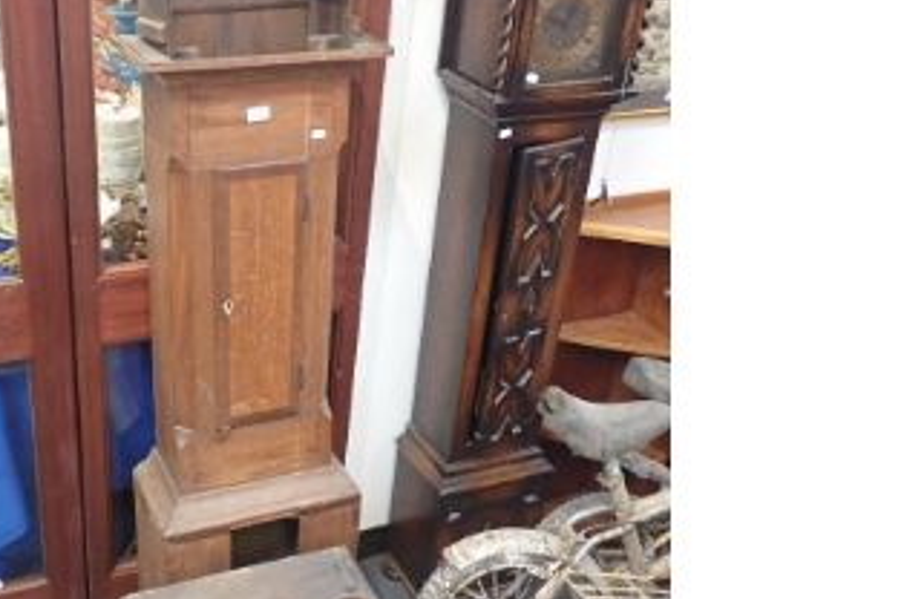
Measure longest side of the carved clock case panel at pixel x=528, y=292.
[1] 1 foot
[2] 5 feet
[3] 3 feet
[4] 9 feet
3
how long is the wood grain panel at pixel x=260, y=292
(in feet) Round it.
2 feet
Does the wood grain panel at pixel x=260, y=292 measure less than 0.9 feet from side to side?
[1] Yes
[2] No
1
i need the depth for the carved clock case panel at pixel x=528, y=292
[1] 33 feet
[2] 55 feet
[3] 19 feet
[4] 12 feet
4
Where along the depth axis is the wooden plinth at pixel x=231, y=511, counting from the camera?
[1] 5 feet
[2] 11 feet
2
